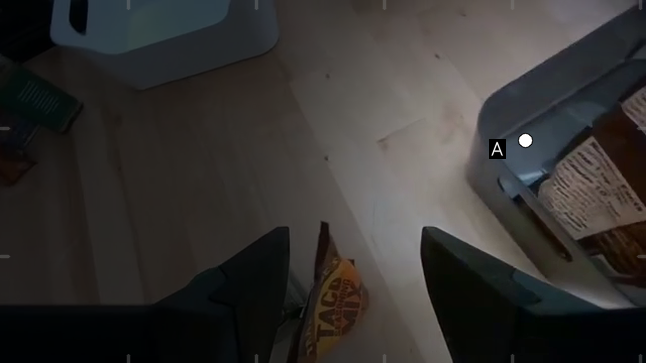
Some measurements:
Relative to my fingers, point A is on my right.
